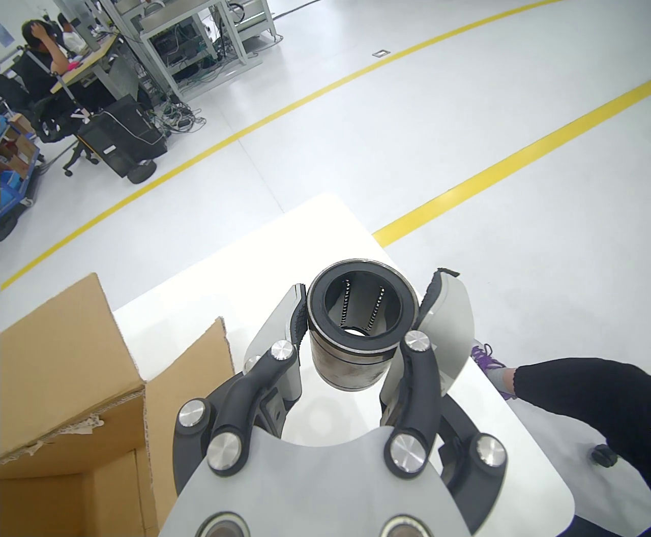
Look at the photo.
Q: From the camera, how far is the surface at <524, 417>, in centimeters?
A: Somewhere near 69.6 cm.
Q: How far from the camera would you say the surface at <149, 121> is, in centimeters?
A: 197.6 cm.
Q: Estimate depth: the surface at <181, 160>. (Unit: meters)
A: The camera is 1.987 m from the surface at <181, 160>.
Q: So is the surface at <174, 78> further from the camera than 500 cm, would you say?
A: No
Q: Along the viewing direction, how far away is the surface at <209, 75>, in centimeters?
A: 283.1 cm or so.
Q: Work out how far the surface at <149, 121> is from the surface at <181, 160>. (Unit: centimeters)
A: Around 44.1 cm.
